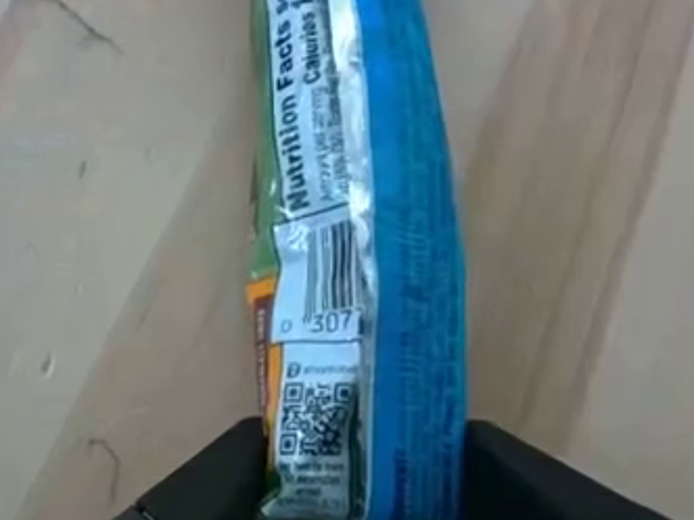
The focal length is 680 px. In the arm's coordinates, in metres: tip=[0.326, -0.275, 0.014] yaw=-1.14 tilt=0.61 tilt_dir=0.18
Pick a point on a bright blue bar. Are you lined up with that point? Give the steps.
Bright blue bar: pixel (360, 262)
Going straight down, the gripper lands at: (365, 446)
Offset right in the image ≈ -0.006 m
Offset up in the image ≈ 0.024 m
Image right, in the arm's axes = (cos(yaw), sin(yaw)) = (cos(-1.14), sin(-1.14)) = (0.418, -0.909)
Image up, in the arm's axes = (-sin(yaw), cos(yaw)) = (0.909, 0.418)
Move = offset right × image right + offset up × image up = -0.006 × (0.418, -0.909) + 0.024 × (0.909, 0.418) = (0.019, 0.015) m
New position = tip + move = (0.326, -0.275) + (0.019, 0.015) = (0.345, -0.260) m
Distance to move = √(0.019² + 0.015²) = 0.024 m
Lined up (within 0.02 m)? 0.024 ≥ 0.02, so no
